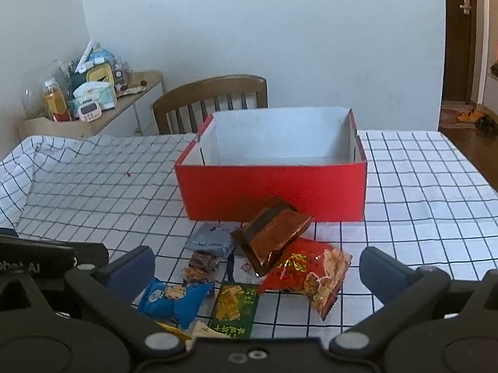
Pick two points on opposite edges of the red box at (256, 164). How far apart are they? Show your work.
Real size ≈ 27.1 cm
Opposite edges: (175, 165), (366, 164)
Size in pixels = √((366 − 175)² + (165 − 164)²) = 191 px
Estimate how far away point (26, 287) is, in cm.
6.5
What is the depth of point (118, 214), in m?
0.557
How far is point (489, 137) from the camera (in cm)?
218.7
